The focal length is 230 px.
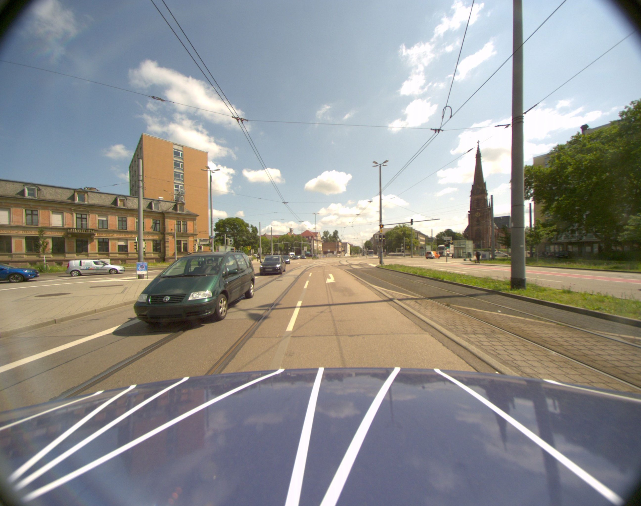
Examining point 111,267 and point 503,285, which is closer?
point 503,285

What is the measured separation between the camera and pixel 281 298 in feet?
29.5

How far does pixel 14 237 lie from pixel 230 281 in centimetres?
5169

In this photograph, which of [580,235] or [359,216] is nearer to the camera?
[359,216]

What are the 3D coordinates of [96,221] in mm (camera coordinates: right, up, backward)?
(-40011, 6136, -39952)

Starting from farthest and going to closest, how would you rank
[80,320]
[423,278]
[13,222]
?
1. [13,222]
2. [423,278]
3. [80,320]

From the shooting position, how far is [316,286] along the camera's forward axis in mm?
11821

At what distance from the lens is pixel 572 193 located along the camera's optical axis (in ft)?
108

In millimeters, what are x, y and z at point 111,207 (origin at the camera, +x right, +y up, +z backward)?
(-38274, 8718, -40956)

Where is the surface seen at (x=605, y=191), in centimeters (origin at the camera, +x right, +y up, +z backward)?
(3323, 750, -2633)

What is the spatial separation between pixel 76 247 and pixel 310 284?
48470 millimetres

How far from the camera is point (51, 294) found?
10.1 meters

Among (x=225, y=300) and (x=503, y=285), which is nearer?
(x=225, y=300)

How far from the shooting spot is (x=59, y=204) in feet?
121

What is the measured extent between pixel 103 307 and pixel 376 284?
11501mm

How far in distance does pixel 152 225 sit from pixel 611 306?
58311 millimetres

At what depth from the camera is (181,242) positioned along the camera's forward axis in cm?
4870

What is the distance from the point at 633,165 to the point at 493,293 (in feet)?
109

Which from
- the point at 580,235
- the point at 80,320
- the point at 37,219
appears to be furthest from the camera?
the point at 580,235

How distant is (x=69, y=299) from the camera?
8.92 m

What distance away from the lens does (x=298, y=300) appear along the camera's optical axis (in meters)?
8.27

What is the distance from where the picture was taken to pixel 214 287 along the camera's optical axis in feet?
17.5

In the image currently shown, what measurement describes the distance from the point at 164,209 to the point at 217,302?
53.2m
